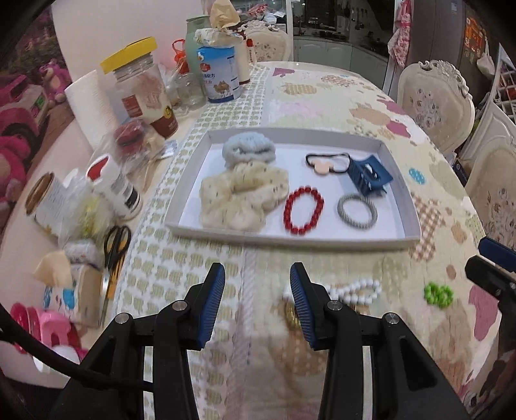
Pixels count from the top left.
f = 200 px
- Suppose the image is mirrored across its vertical midline. Is the white tray at <396, 229> then left or right of centre? Return JSON.
- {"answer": "left"}
- If only the right half of the picture were blacked out, would the white tray at <396, 229> be mostly blacked out too? Return JSON.
- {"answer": "yes"}
